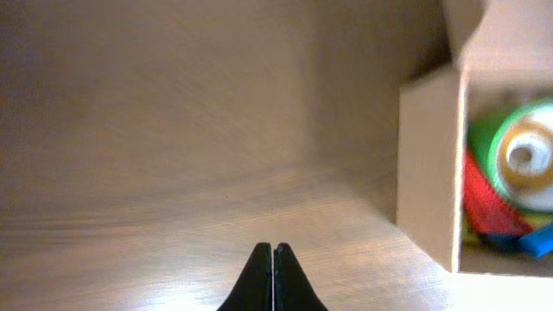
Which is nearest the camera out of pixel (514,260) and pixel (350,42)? pixel (514,260)
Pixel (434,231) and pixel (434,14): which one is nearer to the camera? pixel (434,231)
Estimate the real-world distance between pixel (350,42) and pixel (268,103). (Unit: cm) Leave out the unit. 9.2
